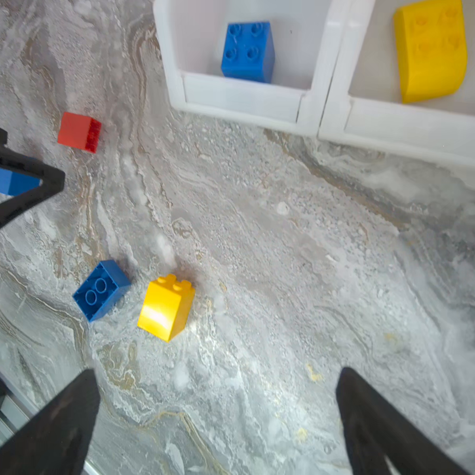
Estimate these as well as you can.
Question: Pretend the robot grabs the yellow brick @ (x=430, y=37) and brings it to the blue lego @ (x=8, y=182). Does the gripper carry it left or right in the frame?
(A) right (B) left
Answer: (B)

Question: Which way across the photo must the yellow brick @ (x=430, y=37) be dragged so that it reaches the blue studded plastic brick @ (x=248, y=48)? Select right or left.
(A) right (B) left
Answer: (B)

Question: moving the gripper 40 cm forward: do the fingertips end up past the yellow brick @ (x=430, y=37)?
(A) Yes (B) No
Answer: (A)

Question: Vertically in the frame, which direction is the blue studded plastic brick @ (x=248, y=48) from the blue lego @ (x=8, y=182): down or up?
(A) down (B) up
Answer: (B)

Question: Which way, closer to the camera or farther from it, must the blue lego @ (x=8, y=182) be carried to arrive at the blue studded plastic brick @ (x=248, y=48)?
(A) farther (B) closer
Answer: (B)

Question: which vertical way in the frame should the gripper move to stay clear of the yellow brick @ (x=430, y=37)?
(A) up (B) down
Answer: (B)

